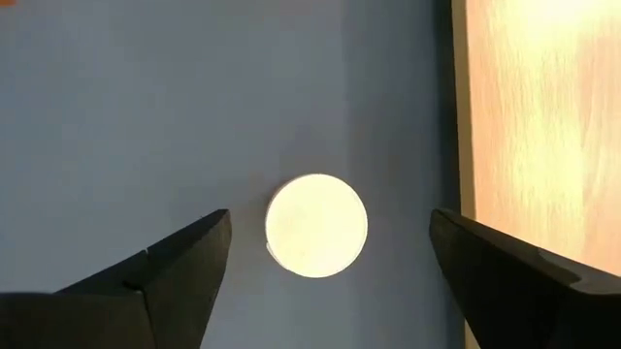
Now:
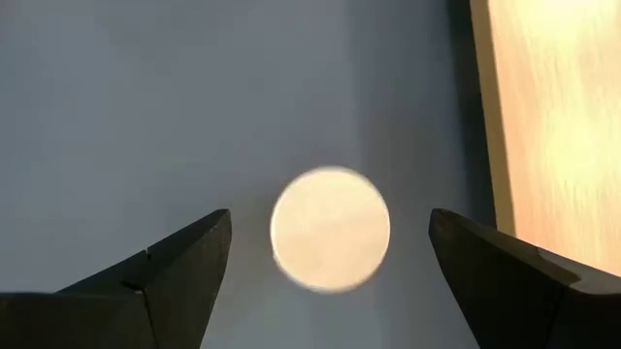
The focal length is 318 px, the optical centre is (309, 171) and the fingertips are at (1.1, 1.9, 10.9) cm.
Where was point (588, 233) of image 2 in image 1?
[537, 230]
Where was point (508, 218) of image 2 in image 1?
[471, 215]
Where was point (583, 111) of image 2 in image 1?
[541, 121]
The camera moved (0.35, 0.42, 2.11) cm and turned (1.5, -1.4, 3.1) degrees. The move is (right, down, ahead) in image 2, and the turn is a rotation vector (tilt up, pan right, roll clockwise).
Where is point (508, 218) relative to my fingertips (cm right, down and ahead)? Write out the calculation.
In image 1: (471, 215)
Lens distortion: small, but the shift is too small to rely on once the turn is undone
Depth ~ 15.2 cm
Right of the camera ~ 9.7 cm
Down from the camera ~ 2.3 cm
Offset = (right, down, depth) - fingertips = (9.7, 2.3, 15.2) - (1.1, 1.9, 10.9) = (8.6, 0.4, 4.3) cm
Between the fingers? no
